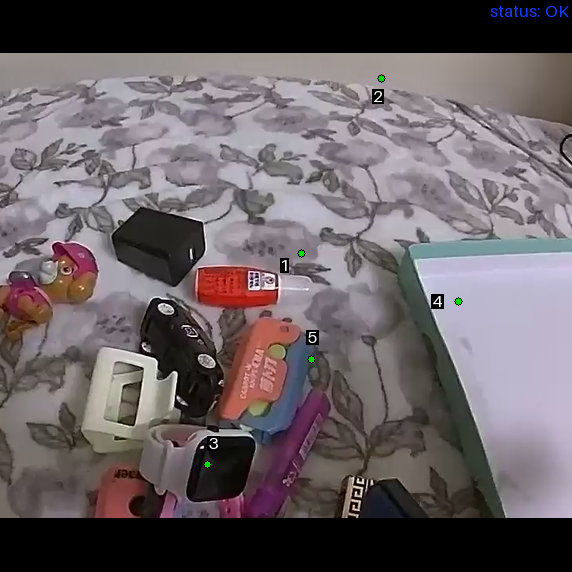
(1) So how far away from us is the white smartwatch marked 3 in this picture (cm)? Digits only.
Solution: 19.7
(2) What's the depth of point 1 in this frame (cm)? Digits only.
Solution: 35.4
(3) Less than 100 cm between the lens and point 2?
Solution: yep
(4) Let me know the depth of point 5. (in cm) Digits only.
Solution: 28.5
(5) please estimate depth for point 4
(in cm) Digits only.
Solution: 33.8
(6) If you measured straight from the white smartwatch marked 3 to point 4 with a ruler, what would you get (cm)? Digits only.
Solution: 22.3
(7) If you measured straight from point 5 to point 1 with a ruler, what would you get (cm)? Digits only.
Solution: 9.6
